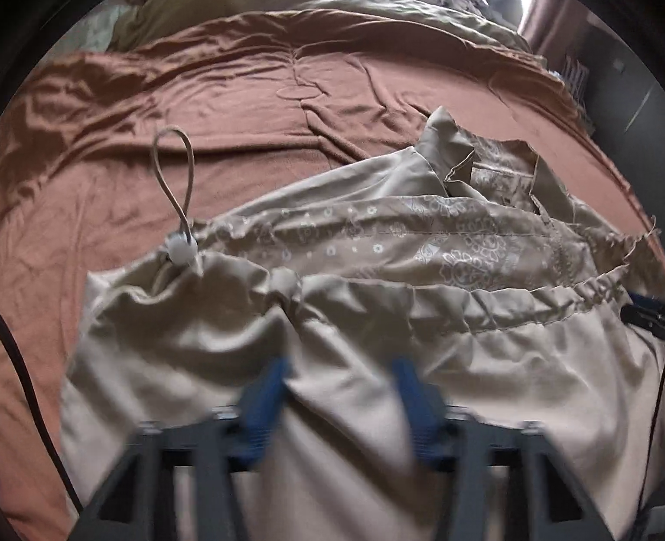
### Guess how far point <164, 271> is from the lens.
105 mm

### How far does point <272, 179> lie from the point of view of this shot?
181 mm

### Depth comparison between point <289, 197> and point <253, 497>: which is farther?
point <289, 197>

### Range to point <397, 280>?
116 mm

### Point <243, 116> and point <272, 179>: distance?
112 mm

### Point <243, 116> is how far from the camera?
227 mm

### Estimate the camera's range to point <327, 521>.
67 mm

